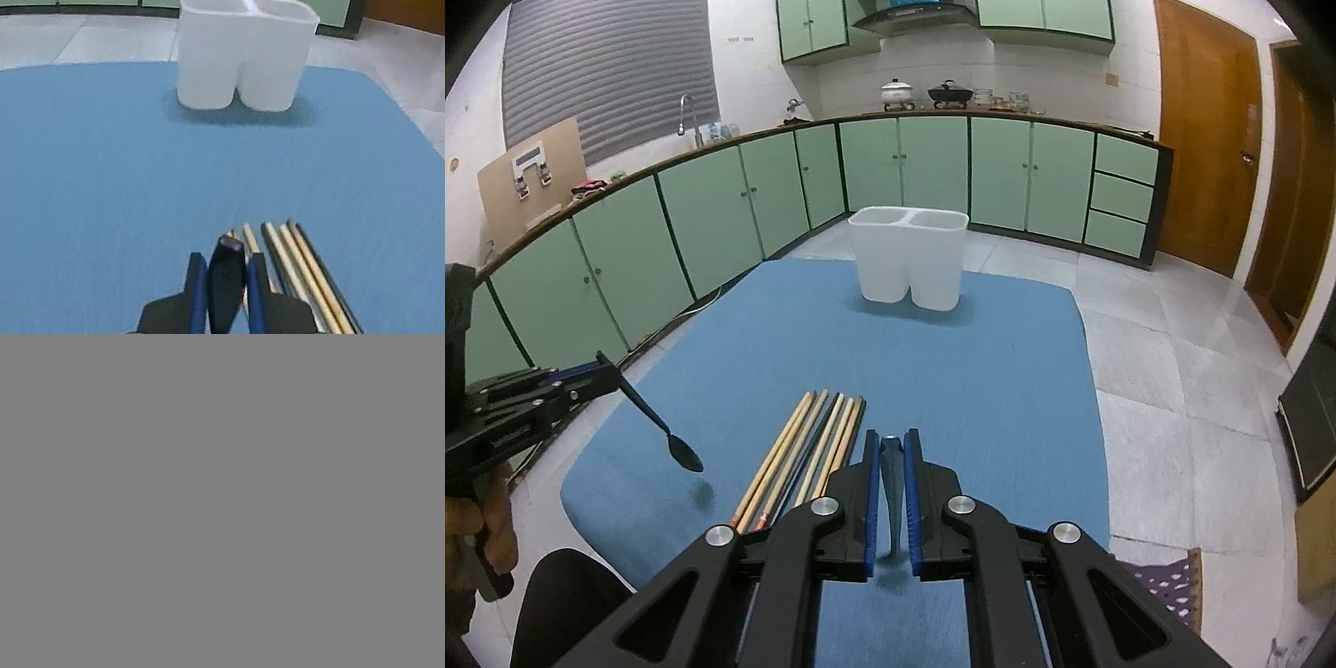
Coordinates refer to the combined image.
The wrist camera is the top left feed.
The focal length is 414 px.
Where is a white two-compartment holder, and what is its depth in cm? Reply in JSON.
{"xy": [244, 55], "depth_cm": 44.7}
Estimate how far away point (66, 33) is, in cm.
183.1
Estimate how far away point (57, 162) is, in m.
0.38
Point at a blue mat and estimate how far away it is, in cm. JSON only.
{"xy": [89, 196], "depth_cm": 35.2}
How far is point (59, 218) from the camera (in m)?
0.33
